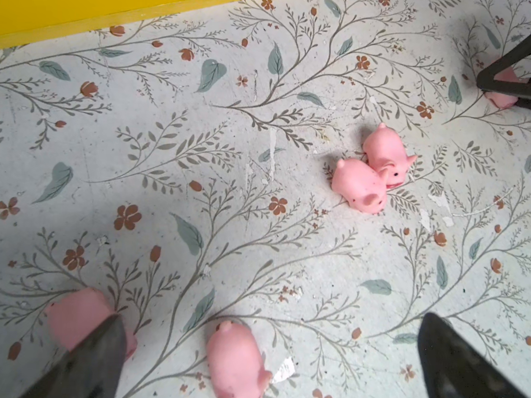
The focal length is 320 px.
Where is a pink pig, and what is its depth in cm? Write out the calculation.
Position in the image: (241, 379)
Edges: (210, 375), (263, 362)
Size in pixels = √((263 − 210)² + (375 − 362)²) = 55 px
Physical size ≈ 3.0 cm
Distance from the camera = focal length × physical size / size in pixels = 320 × 3.0 / 55 = 17.5 cm
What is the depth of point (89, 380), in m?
0.076
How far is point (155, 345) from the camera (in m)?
0.189
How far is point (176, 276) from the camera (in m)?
0.204
